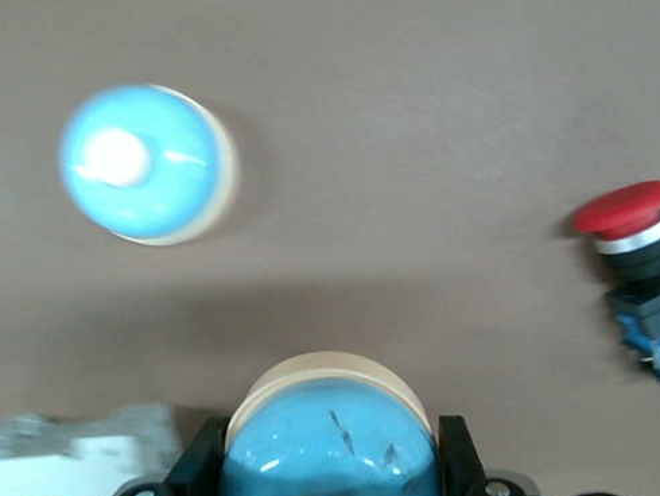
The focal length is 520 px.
**Does the photo show a blue bell? Format: JSON**
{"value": true}

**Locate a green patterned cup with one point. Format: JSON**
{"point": null}

